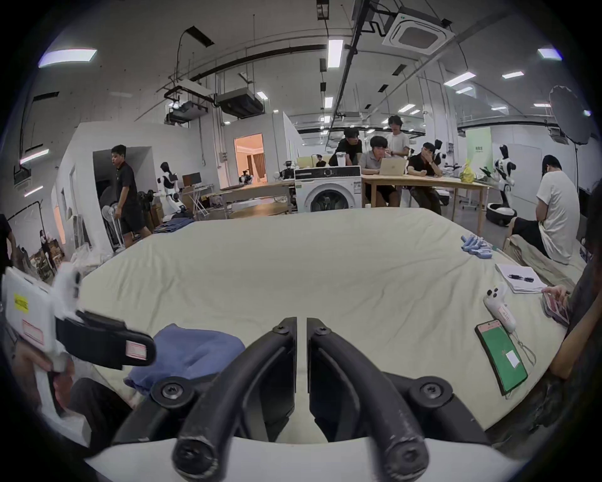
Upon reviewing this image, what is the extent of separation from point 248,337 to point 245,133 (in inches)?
272.50

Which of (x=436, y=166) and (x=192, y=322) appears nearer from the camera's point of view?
(x=192, y=322)

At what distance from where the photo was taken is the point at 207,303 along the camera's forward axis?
377mm

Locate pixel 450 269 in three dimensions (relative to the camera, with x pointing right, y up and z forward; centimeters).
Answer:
(43.0, -8.0, 39.2)

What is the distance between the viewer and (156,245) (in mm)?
790

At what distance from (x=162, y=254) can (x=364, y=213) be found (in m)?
1.08

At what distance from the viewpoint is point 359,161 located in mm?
2116

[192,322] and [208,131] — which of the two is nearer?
[192,322]

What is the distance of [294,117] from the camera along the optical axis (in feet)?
22.57

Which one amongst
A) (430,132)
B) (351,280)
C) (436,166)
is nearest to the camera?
(351,280)

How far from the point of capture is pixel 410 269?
16.95 inches

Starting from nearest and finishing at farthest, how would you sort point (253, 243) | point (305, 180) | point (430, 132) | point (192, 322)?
point (192, 322)
point (253, 243)
point (305, 180)
point (430, 132)

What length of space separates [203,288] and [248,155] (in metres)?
6.98

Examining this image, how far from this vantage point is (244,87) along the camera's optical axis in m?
3.75

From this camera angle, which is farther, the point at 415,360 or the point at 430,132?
the point at 430,132

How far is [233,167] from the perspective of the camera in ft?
19.74

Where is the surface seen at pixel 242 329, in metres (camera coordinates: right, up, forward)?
(-0.114, -0.170, 0.308)

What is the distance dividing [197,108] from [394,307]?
654.3 centimetres

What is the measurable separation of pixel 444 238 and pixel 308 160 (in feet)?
24.23

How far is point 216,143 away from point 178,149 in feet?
4.61

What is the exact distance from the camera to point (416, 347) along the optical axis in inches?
8.69

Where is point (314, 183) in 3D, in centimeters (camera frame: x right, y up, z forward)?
(11.5, 50.3, 148.6)

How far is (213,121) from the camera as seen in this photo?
482.5cm
